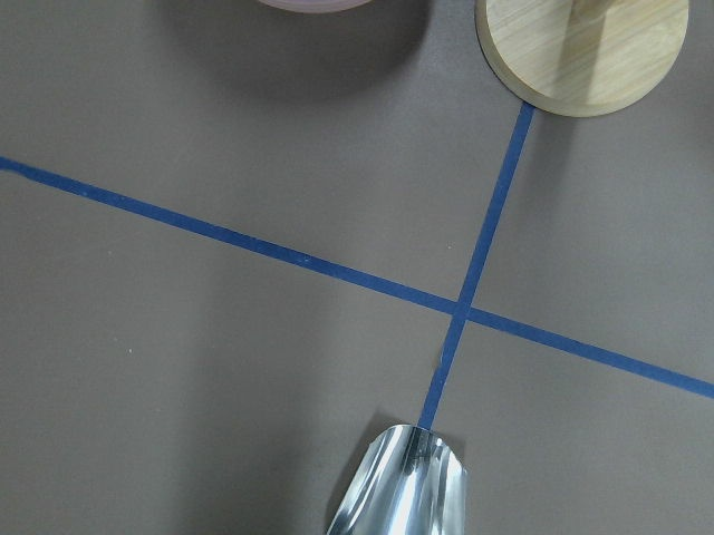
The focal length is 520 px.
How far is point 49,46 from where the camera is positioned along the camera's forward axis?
0.378 meters

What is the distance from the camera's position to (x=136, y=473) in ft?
1.224

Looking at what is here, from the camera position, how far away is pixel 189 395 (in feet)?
1.226

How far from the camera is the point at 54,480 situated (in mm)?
373

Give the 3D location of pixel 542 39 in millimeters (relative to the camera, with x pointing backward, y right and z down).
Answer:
(-364, 130, -160)

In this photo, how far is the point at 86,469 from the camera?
0.373 meters

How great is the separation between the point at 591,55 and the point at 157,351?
0.375 m

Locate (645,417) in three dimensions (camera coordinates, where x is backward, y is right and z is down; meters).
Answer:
(-0.372, 0.208, 0.110)

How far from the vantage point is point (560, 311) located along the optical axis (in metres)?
0.374

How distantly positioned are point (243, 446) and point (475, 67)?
0.323m

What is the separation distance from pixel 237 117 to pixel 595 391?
1.074 feet

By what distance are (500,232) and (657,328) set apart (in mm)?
133

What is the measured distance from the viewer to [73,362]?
374mm

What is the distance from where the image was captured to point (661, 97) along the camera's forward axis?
375 mm

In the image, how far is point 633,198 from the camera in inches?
14.74

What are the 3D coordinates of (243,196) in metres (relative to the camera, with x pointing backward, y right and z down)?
(-0.375, -0.083, -0.050)

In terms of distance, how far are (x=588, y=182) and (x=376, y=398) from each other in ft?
0.721

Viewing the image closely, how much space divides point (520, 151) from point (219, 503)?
33.6cm
